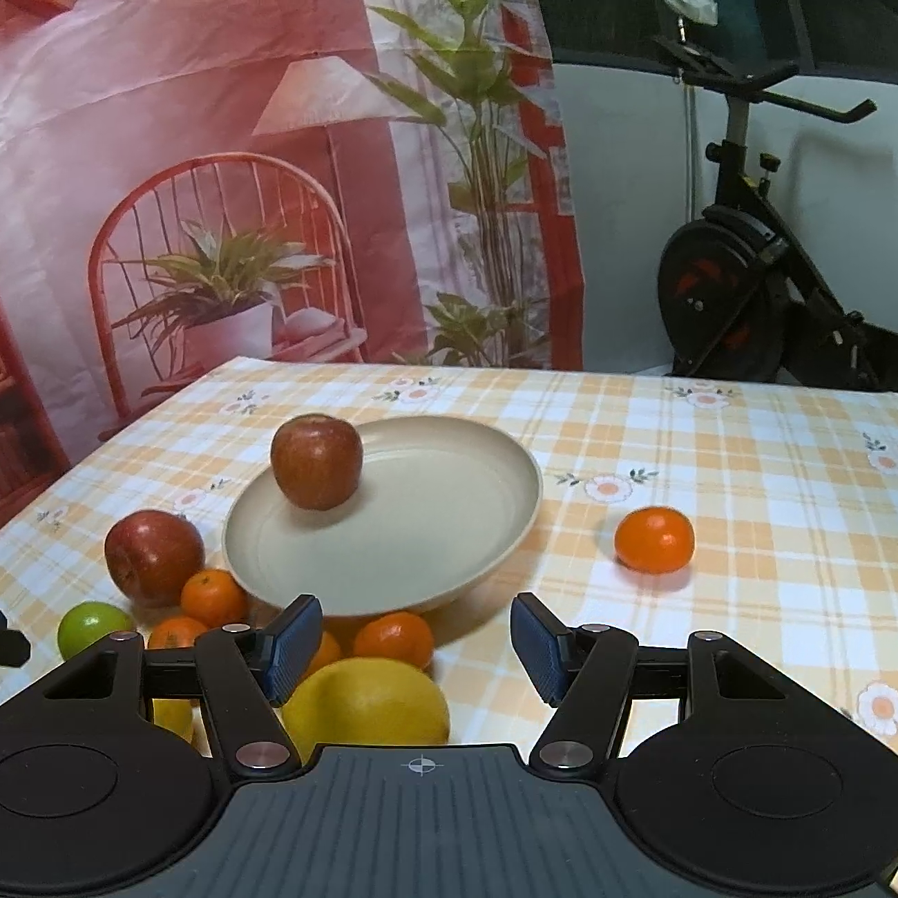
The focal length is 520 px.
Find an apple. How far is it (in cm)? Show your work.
Position in the image: (314, 450)
Endpoints: (316, 413), (316, 510)
Size in pixels = 510 - 413 = 97 px
Actual size: about 6.3 cm
Distance from the camera = focal length * actual size / size in pixels = 520 * 6.3 / 97 = 33.8 cm
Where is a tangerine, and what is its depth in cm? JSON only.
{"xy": [655, 541], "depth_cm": 23.7}
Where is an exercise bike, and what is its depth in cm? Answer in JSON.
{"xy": [733, 316], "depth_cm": 106.1}
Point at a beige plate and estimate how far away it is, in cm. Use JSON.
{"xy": [448, 494], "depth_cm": 33.5}
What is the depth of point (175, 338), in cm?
69.2
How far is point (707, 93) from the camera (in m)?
1.044
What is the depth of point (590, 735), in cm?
6.1
